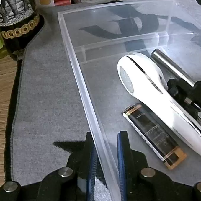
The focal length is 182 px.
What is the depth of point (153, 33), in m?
0.257
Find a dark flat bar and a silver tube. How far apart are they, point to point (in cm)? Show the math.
Dark flat bar: pixel (153, 133), depth ~ 17.3 cm
Silver tube: pixel (171, 65), depth ~ 22.6 cm
Difference in the image plane ~ 8.4 cm
Depth difference = 22.6 - 17.3 = 5.3 cm
Distance = sqrt(difference in the image plane**2 + depth difference**2) = sqrt(8.4**2 + 5.3**2) = 9.9 cm
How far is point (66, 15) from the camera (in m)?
0.194
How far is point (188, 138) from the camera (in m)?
0.153
